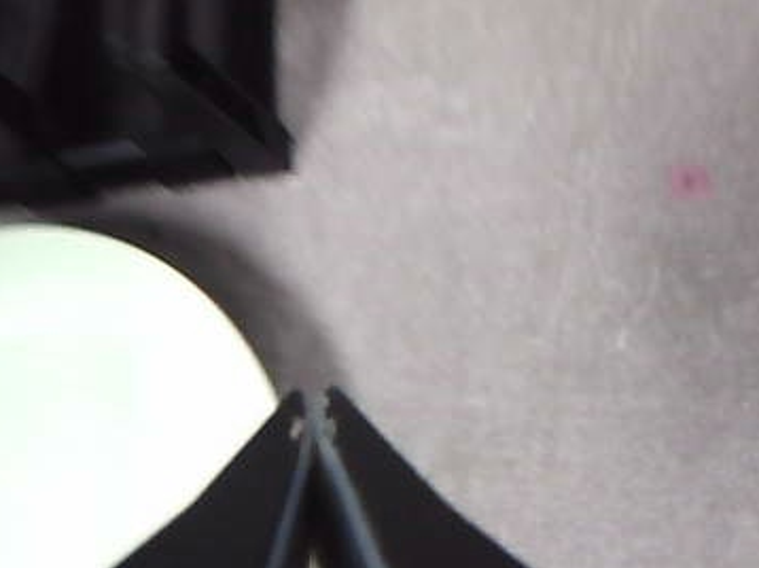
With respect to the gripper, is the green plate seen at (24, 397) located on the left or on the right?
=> left
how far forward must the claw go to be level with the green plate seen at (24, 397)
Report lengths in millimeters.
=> 161
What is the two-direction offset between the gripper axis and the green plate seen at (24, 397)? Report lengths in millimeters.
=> left by 94, then down by 88
